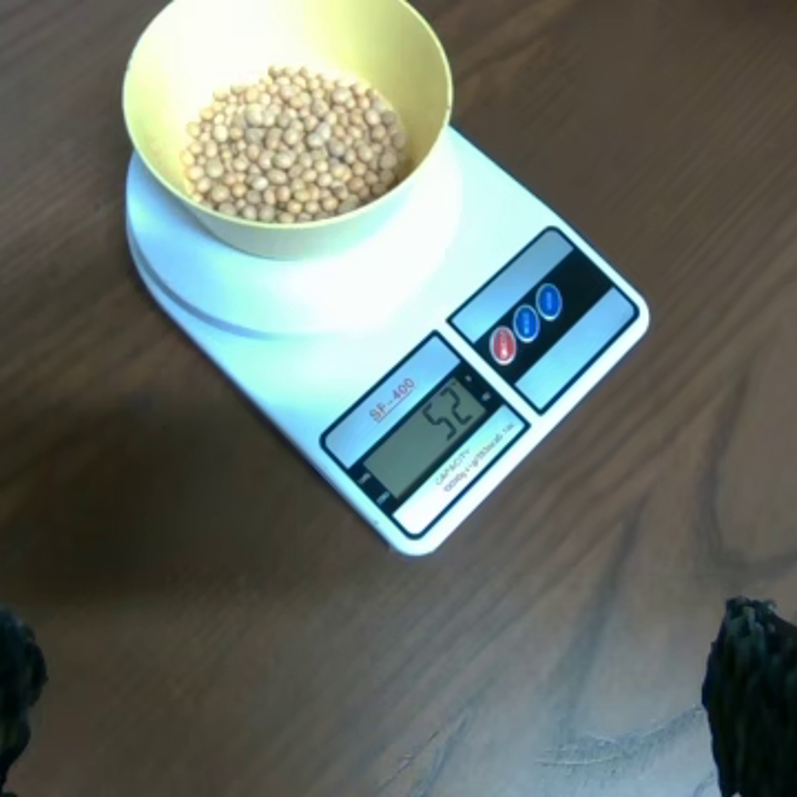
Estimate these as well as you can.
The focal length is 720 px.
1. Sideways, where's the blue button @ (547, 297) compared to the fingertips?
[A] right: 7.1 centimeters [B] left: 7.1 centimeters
A
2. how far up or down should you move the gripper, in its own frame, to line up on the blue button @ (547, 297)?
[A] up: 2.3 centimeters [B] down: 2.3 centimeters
B
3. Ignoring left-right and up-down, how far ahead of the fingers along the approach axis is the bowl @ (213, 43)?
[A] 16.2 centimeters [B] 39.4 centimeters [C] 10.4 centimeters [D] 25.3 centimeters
D
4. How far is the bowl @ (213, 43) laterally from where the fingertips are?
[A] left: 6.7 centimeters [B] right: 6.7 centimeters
A
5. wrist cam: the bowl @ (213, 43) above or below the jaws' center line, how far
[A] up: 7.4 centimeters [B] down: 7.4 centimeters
A
